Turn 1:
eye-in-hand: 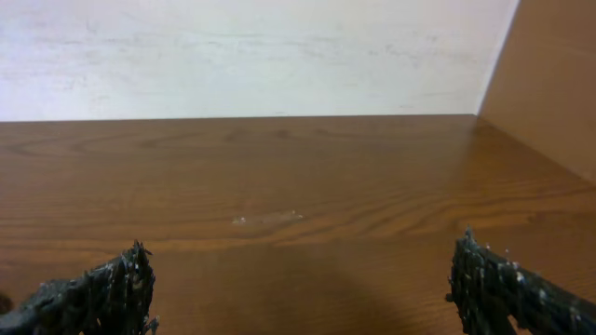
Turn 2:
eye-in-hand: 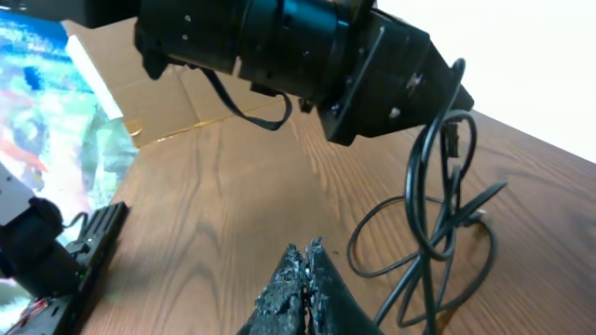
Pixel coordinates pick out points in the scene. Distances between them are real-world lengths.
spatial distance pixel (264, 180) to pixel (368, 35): 18 inches
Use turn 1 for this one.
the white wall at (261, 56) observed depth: 22 inches
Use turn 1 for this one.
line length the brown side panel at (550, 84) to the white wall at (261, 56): 21 inches
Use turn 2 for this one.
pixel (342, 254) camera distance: 15 inches
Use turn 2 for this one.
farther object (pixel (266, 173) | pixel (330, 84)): pixel (266, 173)
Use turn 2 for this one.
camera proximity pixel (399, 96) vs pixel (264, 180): pixel (399, 96)
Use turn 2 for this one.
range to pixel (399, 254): 14 inches
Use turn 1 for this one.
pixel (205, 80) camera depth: 22 inches
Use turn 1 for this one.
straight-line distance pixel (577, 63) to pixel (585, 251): 13 inches
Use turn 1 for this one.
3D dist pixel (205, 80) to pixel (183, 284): 15 inches
